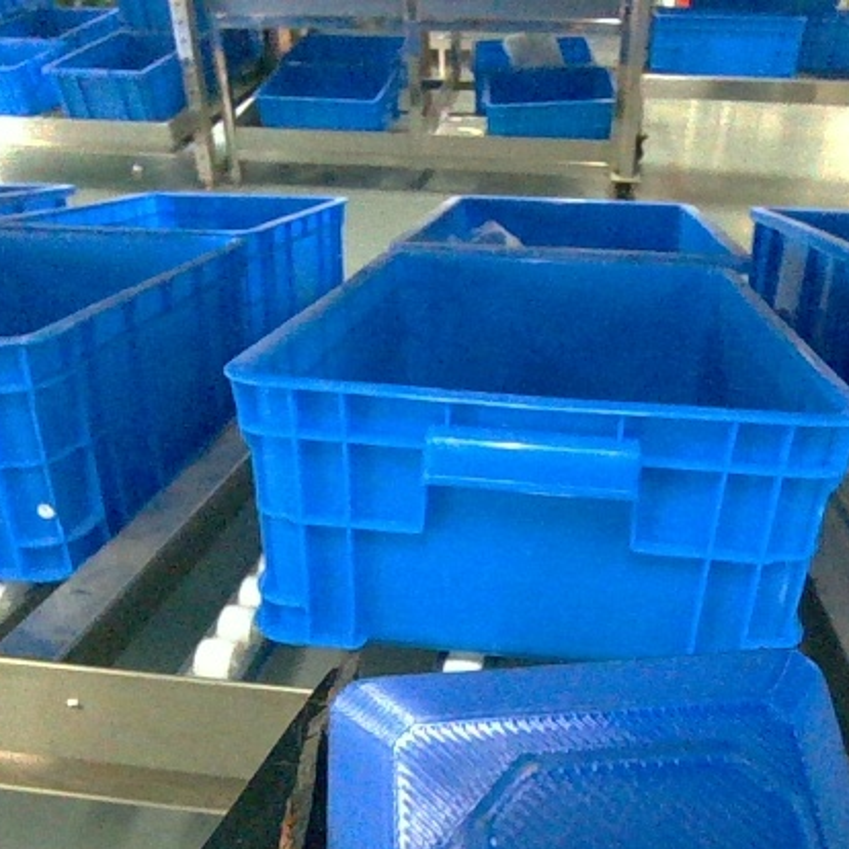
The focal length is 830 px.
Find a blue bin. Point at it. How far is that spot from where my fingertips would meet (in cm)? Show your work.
Where the fingertips would meet: pixel (551, 699), depth ≈ 10.0 cm
Blue bin: pixel (523, 456), depth ≈ 39.4 cm
Forward = object depth - fingertip depth = 39.4 - 10.0 = 29.4 cm
Right of the fingertips ≈ 1.3 cm
Down from the fingertips ≈ -4.9 cm
Distance = √(forward² + right² + down²) = √(29.4² + 1.3² + (-4.9)²) = 29.8 cm
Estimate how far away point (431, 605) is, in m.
0.46
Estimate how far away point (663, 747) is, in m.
0.07
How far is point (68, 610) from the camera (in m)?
0.48
